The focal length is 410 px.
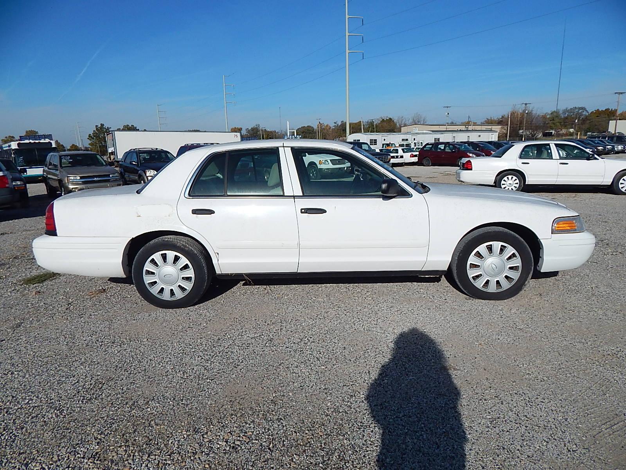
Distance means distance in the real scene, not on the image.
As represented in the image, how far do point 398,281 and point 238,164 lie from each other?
90.4 inches

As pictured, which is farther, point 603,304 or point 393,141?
point 393,141

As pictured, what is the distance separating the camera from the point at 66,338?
3.71 meters

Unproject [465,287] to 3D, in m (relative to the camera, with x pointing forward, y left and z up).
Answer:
(4.29, -1.58, -0.54)

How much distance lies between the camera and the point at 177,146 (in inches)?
1435

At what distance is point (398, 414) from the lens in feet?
8.56

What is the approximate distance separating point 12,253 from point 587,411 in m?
7.84

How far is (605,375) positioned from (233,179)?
11.6 feet

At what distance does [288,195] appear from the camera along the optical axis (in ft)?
13.5

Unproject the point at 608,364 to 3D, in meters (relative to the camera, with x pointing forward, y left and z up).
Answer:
(3.09, -2.22, -0.97)

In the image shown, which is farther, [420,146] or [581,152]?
[420,146]

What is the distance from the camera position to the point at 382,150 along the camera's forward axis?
2983cm

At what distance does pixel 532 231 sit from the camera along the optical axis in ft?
13.9

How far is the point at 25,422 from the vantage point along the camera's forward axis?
102 inches

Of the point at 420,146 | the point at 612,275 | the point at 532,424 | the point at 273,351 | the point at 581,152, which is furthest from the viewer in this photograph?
the point at 420,146

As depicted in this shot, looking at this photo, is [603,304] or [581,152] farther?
[581,152]

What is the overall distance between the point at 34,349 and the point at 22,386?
612 mm

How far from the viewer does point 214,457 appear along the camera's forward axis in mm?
2279

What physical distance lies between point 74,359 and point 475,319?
3.51m

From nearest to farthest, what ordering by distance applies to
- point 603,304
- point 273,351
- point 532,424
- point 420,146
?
1. point 532,424
2. point 273,351
3. point 603,304
4. point 420,146

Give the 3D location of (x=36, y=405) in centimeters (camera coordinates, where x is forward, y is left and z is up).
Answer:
(277, 186, -114)

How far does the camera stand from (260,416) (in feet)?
8.59

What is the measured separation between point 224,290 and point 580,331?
141 inches
